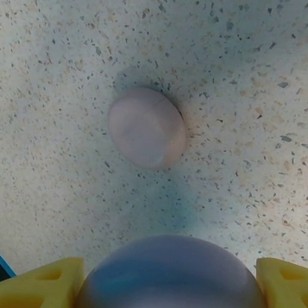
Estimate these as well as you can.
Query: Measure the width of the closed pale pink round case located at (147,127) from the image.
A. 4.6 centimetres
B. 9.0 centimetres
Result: A. 4.6 centimetres
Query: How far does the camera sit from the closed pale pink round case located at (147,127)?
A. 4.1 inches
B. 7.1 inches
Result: B. 7.1 inches
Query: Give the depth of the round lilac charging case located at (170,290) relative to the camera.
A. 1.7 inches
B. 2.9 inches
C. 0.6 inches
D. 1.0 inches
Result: B. 2.9 inches
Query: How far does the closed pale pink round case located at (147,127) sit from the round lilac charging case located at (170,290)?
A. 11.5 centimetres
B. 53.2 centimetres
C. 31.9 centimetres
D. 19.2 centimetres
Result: A. 11.5 centimetres
